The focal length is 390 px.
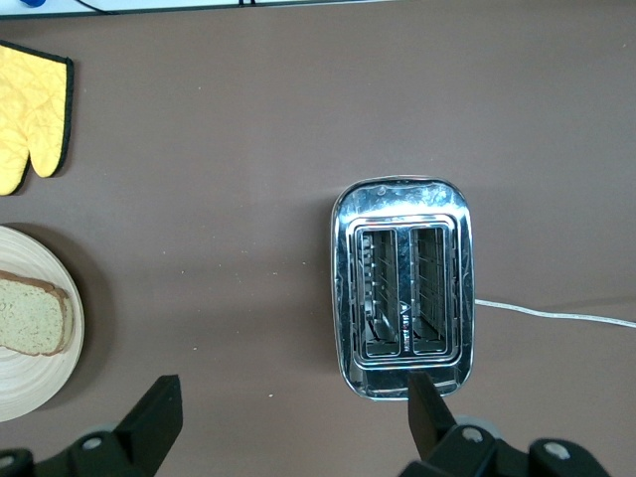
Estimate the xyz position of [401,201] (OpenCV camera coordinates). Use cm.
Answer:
(8.7, -4.2, 41.2)

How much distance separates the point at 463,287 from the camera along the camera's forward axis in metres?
0.42

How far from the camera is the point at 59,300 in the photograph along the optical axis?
0.56 metres

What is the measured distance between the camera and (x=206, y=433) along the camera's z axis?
61.9 cm

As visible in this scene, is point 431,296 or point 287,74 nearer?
point 431,296

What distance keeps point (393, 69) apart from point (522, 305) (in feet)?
1.37

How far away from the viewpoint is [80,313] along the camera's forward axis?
0.57 m

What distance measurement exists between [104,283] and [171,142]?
0.25 metres

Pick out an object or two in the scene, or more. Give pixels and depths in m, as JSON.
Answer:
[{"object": "plate", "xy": [26, 393], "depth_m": 0.588}]

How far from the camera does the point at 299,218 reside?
23.51 inches

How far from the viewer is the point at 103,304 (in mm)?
610

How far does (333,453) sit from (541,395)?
346mm

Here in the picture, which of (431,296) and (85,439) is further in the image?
(431,296)

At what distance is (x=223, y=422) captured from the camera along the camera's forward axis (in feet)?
2.03

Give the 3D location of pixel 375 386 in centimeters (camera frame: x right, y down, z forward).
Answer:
(6.1, 16.3, 42.7)

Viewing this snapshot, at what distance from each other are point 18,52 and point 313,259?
0.54 meters

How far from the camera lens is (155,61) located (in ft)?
1.92

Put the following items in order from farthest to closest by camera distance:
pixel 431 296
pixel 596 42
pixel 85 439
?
pixel 596 42, pixel 431 296, pixel 85 439
